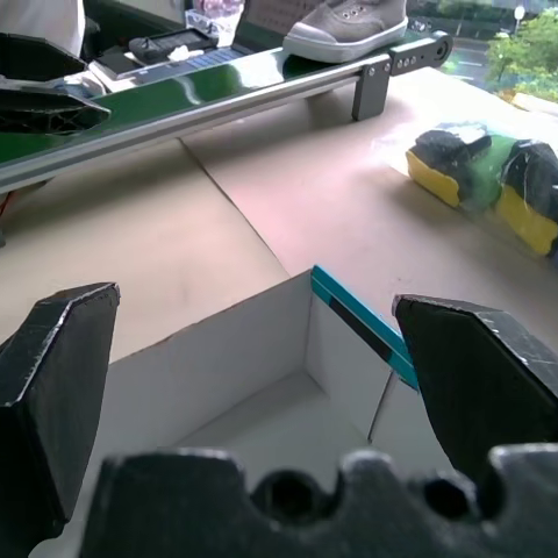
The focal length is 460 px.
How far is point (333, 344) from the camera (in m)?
0.263
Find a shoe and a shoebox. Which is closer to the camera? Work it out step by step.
Shoe: pixel (343, 29), depth ≈ 49.7 cm
Shoebox: pixel (294, 378), depth ≈ 30.7 cm
Depths: 30.7 < 49.7
Closer: shoebox
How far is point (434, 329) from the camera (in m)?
0.086
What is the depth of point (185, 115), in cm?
44.1
